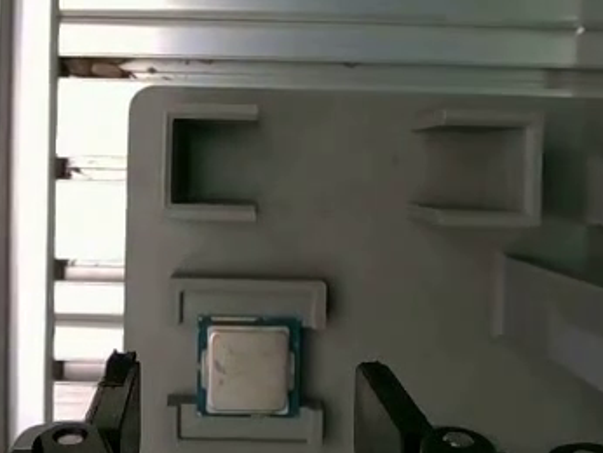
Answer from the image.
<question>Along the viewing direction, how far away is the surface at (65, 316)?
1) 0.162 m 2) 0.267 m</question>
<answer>2</answer>
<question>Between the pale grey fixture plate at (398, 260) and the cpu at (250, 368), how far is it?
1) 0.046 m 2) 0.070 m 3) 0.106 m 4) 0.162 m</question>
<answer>2</answer>
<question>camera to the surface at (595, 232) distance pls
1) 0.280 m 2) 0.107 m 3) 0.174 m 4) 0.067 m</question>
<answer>1</answer>
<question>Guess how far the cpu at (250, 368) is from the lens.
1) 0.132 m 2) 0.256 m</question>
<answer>2</answer>
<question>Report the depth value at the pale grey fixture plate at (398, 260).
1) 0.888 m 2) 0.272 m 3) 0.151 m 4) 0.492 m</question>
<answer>2</answer>
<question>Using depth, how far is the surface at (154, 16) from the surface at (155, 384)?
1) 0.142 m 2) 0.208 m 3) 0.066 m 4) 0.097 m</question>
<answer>1</answer>
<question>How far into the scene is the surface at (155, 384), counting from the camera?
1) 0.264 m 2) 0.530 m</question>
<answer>1</answer>
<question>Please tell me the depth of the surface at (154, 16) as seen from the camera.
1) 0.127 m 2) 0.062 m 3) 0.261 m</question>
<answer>3</answer>
